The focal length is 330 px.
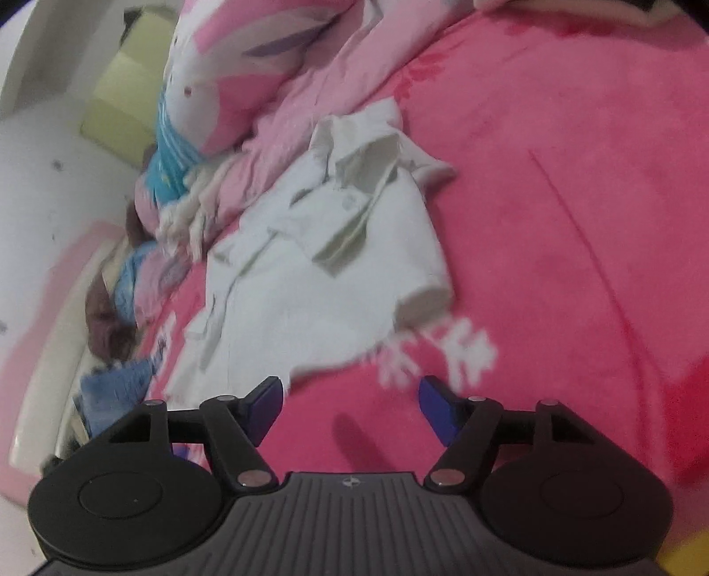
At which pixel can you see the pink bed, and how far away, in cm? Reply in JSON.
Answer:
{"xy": [554, 186], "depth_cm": 14.0}

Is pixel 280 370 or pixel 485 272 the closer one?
pixel 485 272

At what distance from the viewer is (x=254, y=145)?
0.599 meters

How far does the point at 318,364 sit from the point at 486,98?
0.246 m

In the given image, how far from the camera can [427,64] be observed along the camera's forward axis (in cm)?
33.9

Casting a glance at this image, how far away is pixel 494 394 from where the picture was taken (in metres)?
0.124

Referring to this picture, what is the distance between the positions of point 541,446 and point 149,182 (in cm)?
134.8

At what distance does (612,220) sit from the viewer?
0.109 meters

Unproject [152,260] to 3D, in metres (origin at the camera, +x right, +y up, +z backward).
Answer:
(-0.770, 0.164, -1.102)

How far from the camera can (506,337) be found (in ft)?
0.428

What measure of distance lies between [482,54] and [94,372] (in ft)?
3.714

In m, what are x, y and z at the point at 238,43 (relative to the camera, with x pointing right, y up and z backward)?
(-0.214, 0.489, -0.451)

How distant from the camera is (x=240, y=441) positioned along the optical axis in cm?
7.1

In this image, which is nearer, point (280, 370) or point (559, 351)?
point (559, 351)

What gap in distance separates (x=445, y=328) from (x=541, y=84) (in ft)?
0.658

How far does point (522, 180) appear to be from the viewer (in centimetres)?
15.8

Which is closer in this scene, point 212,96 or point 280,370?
point 280,370

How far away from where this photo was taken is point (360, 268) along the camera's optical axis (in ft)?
0.658

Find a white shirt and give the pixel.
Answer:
(337, 248)
